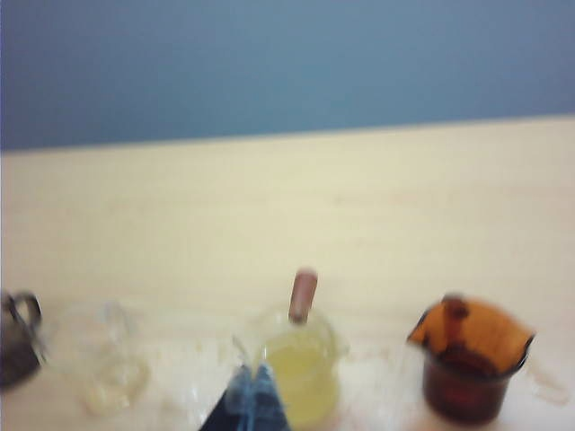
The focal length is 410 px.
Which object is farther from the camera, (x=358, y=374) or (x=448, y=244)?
(x=448, y=244)

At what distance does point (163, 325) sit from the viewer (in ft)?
1.19

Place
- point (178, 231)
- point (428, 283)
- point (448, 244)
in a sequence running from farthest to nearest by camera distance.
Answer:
1. point (178, 231)
2. point (448, 244)
3. point (428, 283)

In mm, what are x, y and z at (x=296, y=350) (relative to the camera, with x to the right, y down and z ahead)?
(3, 102, 306)

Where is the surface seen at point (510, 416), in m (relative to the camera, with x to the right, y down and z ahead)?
(0.137, 0.127, 0.257)

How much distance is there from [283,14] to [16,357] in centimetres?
49.0

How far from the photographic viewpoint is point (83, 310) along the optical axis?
0.39m

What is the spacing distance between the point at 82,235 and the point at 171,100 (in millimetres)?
266

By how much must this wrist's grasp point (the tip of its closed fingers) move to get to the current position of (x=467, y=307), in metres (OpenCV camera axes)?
(0.122, 0.023, 0.170)

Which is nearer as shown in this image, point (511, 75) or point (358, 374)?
point (358, 374)

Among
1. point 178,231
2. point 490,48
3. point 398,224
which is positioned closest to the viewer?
point 398,224

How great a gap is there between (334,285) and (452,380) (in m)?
0.15

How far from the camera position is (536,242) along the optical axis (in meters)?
0.38

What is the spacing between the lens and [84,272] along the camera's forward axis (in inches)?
17.28

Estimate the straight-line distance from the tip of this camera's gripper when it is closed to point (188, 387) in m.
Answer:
0.24

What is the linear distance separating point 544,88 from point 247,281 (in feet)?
1.58

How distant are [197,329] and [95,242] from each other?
0.685 feet

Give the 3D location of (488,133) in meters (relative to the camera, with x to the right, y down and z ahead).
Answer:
(0.269, -0.111, 0.565)

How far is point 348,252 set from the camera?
405 millimetres

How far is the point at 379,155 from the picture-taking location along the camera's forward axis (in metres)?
0.56

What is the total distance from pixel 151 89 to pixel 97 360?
44.7 centimetres

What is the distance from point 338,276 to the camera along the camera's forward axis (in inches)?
15.00

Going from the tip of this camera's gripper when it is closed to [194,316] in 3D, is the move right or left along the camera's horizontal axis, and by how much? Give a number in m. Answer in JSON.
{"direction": "left", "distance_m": 0.078}

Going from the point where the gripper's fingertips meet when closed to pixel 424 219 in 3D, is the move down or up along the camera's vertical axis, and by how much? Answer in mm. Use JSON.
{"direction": "up", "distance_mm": 32}

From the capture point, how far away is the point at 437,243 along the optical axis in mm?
398

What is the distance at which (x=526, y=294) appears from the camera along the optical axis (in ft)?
1.09

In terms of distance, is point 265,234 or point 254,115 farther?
point 254,115
